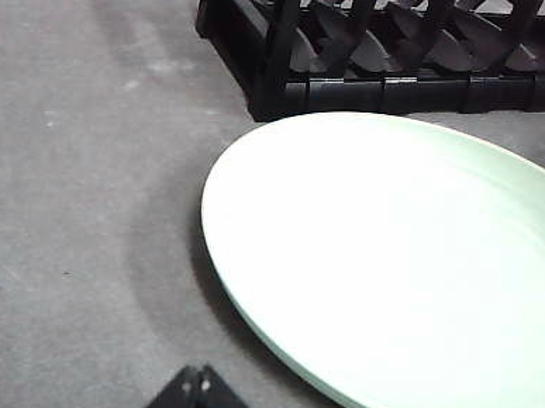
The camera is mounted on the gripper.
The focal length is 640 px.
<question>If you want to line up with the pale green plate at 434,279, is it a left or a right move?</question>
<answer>right</answer>
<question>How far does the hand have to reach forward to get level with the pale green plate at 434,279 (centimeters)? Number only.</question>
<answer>14.7</answer>
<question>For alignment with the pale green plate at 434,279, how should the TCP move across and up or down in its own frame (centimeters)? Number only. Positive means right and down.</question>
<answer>10.5, 3.6</answer>
